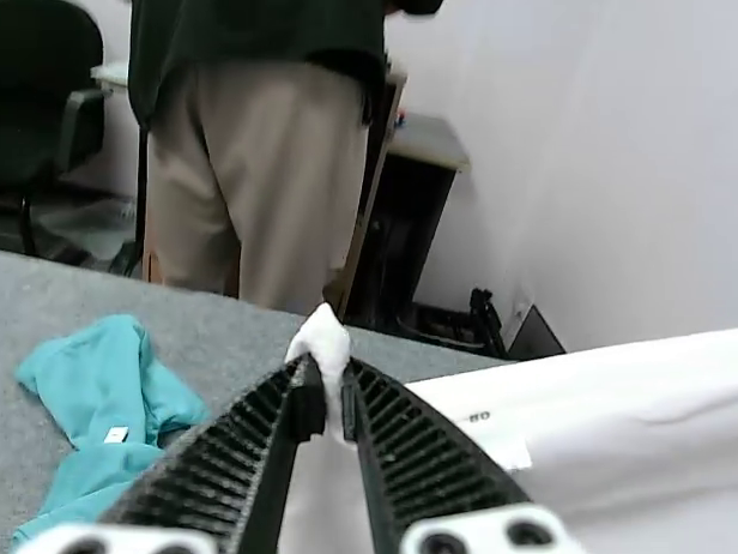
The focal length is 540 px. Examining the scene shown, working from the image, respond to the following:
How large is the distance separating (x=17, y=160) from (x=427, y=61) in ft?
4.146

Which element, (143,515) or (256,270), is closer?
(143,515)

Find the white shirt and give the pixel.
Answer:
(580, 410)

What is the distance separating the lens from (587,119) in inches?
56.94

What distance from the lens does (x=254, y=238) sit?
2.621 ft

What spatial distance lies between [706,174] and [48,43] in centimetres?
187.9

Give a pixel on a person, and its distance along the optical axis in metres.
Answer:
(262, 136), 0.717 metres

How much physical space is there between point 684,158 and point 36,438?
45.37 inches

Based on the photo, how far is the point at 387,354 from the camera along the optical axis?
638mm

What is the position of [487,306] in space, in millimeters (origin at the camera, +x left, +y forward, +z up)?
(-394, 1837, -98)

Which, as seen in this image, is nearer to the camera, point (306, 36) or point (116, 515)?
point (116, 515)

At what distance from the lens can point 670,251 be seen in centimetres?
109.0

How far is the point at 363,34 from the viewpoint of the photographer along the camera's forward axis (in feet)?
2.250

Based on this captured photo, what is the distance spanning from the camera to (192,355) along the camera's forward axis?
0.584m

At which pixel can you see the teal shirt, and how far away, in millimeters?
(98,403), 468 millimeters

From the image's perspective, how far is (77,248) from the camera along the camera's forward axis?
187.6 cm

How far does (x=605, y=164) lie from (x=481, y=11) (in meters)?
0.606

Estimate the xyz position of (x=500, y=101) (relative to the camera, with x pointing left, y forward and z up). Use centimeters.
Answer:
(-39.7, 166.5, 53.2)

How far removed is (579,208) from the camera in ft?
4.690

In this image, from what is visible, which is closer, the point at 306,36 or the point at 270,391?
the point at 270,391
